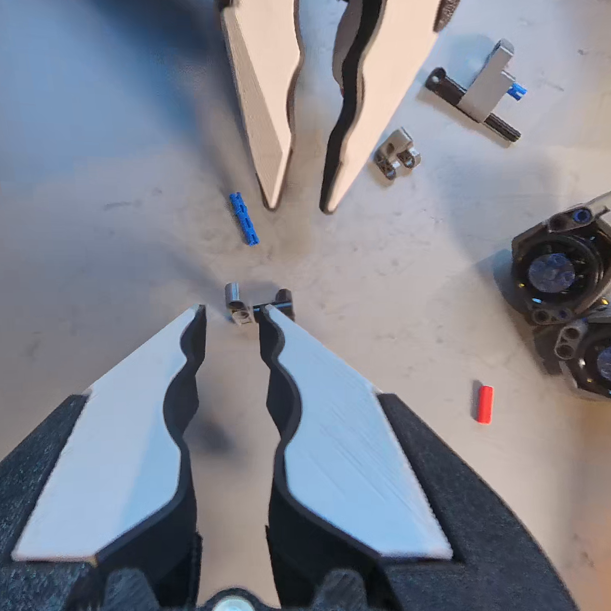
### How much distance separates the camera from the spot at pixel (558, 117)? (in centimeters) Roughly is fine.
Close to 26 cm.

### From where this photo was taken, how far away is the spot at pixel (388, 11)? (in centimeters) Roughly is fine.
Maybe 15 cm.

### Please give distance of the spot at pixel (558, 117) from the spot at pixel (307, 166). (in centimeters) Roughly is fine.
Somewhere around 14 cm.

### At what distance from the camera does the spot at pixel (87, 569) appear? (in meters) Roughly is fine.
Estimated at 0.05 m.

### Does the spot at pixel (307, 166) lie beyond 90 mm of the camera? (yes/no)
Yes

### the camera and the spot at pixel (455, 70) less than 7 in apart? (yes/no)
No

